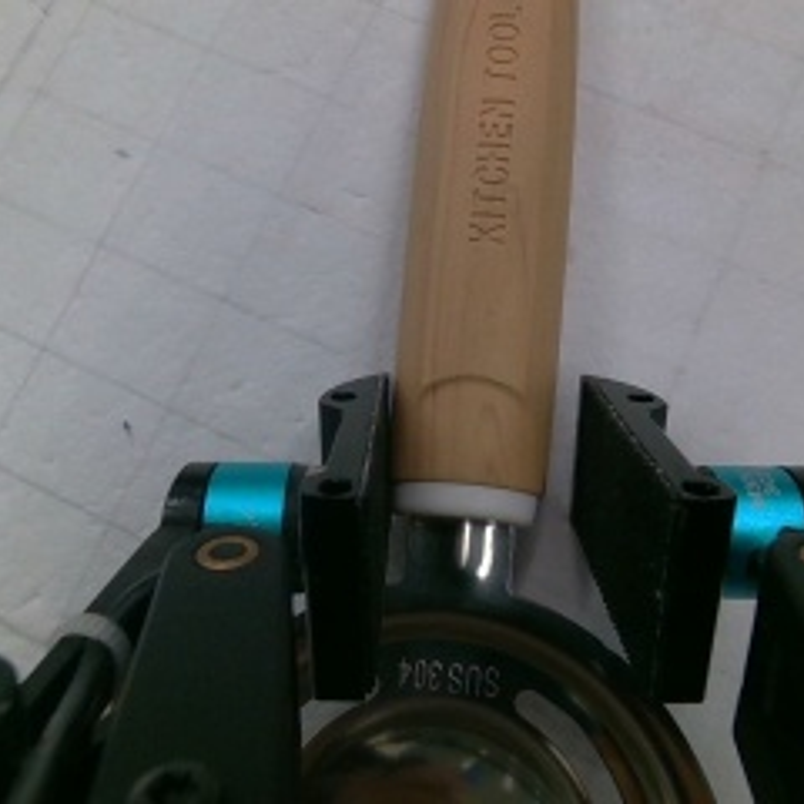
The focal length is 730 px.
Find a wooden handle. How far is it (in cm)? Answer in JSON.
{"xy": [487, 249], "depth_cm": 9.2}
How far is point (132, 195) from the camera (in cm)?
11.8
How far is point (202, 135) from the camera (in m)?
0.120
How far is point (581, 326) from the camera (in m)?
0.112
